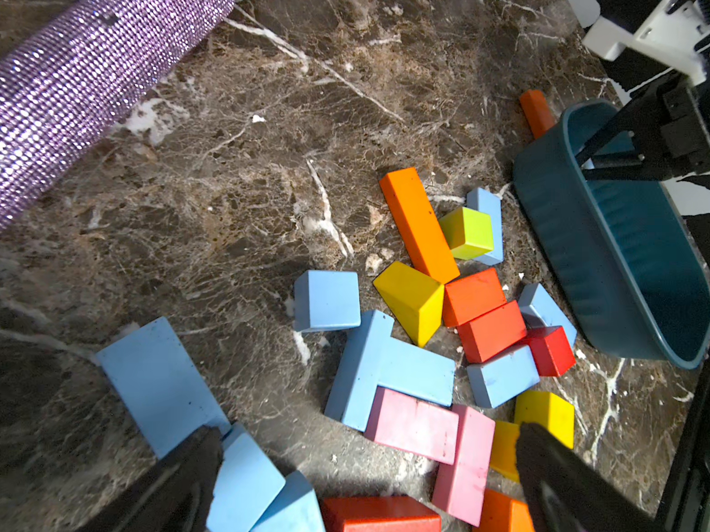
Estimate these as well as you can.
Q1. Which one is closer to the fingertips here, the red block at column 494, row 331 or the blue block at column 149, row 367?
A1. the blue block

Q2. Work out how far left or right the pink bar at column 460, row 484 is from the claw. Measure in inches.
A2. 2.4 in to the right

Q3. Tell me the sideways offset of the matte sky-blue block at column 500, row 378 relative to the end effector. Measure in inches.
A3. 4.0 in to the right

Q4. Robot self-check: advance 1.1 in in gripper direction; still short of the pink bar at column 460, row 484?
A4. yes

